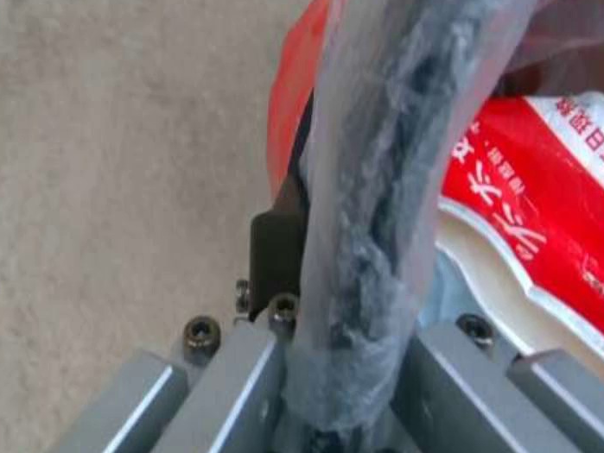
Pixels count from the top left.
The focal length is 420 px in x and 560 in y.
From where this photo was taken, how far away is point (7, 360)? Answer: approximately 344mm
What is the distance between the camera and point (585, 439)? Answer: approximately 76mm
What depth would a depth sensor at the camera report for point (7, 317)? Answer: approximately 345mm
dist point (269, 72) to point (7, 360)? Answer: approximately 299mm
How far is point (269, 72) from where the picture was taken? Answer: approximately 388mm
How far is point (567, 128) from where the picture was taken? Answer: approximately 199mm
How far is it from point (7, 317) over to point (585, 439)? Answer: approximately 405mm
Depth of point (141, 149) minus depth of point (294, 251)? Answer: approximately 240mm
